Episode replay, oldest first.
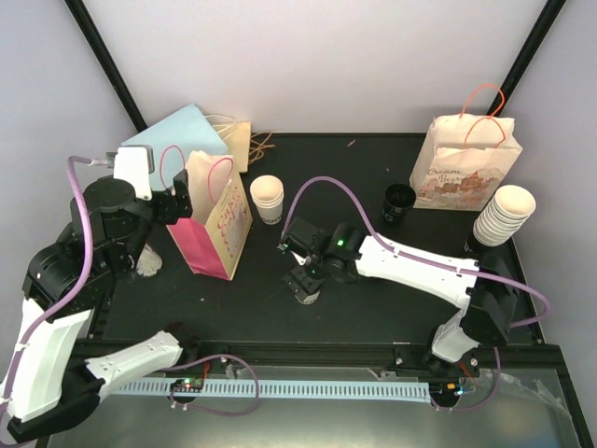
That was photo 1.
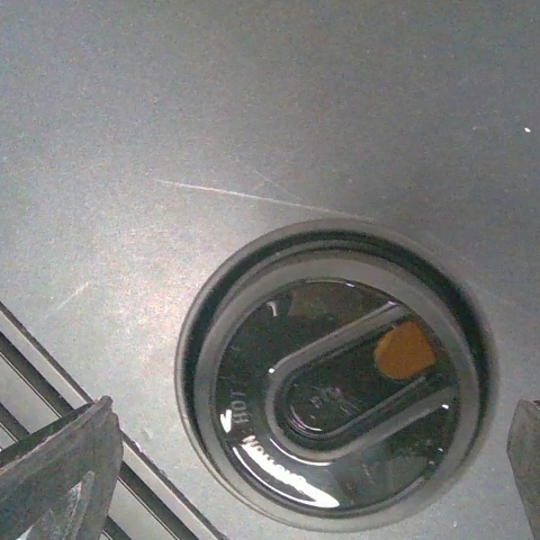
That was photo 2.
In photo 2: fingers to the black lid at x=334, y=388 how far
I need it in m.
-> 0.016 m
